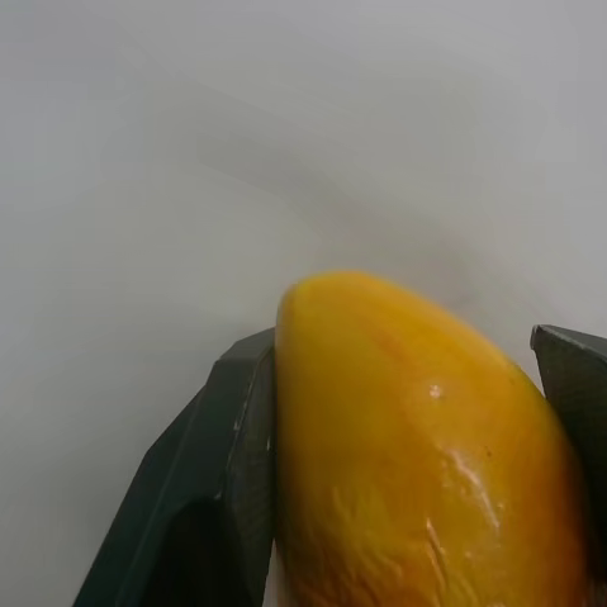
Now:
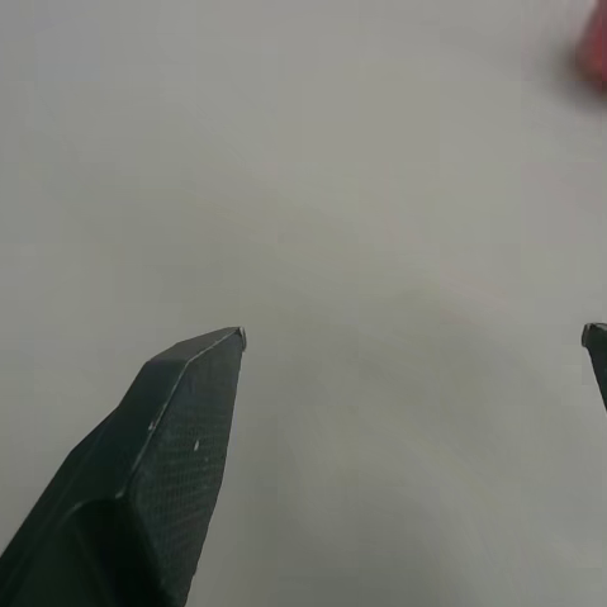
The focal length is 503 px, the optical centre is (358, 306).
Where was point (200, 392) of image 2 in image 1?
on the gripper
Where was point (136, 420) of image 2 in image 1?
on the gripper
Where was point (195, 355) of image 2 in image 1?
on the gripper
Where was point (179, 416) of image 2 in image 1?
on the gripper
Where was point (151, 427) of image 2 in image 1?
on the gripper
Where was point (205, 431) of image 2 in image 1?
on the gripper
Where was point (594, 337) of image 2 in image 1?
on the gripper
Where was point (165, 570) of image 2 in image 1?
on the gripper
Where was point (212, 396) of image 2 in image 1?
on the gripper
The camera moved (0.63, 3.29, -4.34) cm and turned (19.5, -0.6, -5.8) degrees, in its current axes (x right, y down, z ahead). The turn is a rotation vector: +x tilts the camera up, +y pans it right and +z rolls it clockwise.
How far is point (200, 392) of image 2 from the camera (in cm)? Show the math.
Same point in image 1: it moves with the camera, so can't triangulate
Estimated depth ≈ 7.6 cm
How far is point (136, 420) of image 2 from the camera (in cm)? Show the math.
Same point in image 1: it moves with the camera, so can't triangulate
Estimated depth ≈ 6.3 cm
